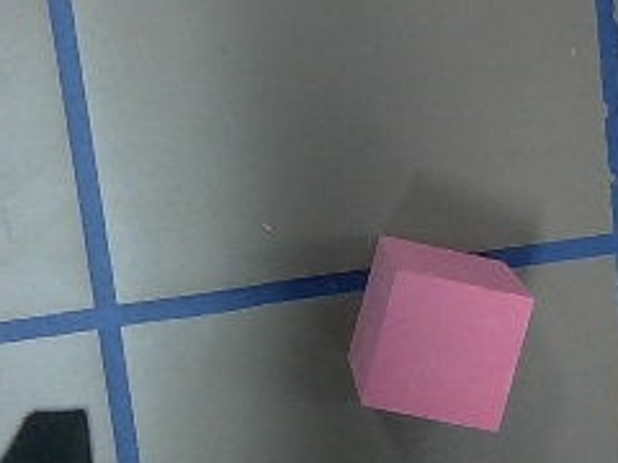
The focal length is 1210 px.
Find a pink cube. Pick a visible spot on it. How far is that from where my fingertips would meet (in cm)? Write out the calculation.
Where the fingertips would meet: at (450, 429), depth: about 15.9 cm
Pink cube: at (444, 315), depth: about 48.5 cm
Forward = object depth - fingertip depth = 48.5 - 15.9 = 32.6 cm
Right of the fingertips: about 2.1 cm
Down from the fingertips: about 3.3 cm
Total distance = sqrt(forward^2 + right^2 + down^2) = sqrt(32.6^2 + 2.1^2 + 3.3^2) = 32.8 cm
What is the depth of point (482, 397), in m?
0.494
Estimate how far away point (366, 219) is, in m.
0.538
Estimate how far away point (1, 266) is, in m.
0.524
